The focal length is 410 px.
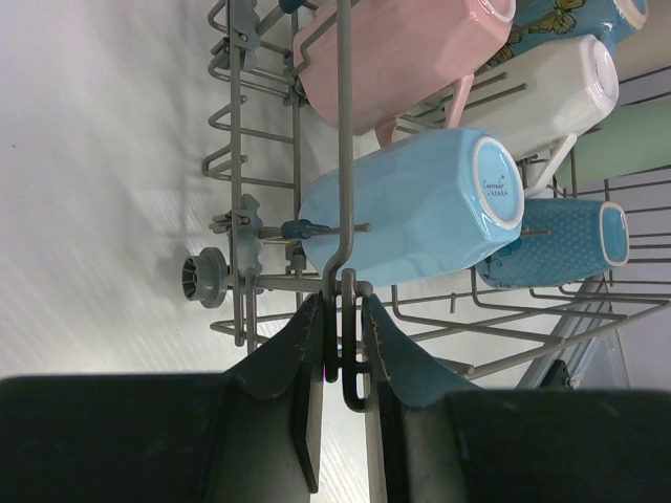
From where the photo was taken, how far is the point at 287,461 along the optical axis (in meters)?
0.062

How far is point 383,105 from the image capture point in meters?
0.227

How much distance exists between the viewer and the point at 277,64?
0.282m

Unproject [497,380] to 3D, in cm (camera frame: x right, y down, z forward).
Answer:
(18.4, 15.1, 47.9)

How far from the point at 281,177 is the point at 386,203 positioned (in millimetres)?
113

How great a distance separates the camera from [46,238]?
8.18 inches

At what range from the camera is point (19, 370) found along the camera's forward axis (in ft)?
0.658

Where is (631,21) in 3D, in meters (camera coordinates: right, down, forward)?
(0.232, -0.184, 0.323)

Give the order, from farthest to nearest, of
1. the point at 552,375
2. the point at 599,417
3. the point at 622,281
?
the point at 622,281, the point at 552,375, the point at 599,417

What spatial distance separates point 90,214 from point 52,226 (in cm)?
1.8

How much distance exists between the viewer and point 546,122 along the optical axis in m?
0.300

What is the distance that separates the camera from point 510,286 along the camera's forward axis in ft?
1.197

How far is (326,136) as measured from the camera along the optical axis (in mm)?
313

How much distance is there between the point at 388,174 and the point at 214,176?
118mm

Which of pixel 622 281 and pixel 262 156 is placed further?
pixel 622 281

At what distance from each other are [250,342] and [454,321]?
0.276 metres

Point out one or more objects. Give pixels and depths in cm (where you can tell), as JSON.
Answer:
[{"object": "white cup", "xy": [545, 94], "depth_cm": 29.3}, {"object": "pink cup", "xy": [398, 63], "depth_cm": 20.4}, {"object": "rack", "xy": [344, 157]}, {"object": "teal cup", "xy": [566, 241], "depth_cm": 31.6}, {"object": "light blue cup", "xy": [409, 220], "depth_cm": 19.2}]

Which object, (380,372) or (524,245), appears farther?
(524,245)
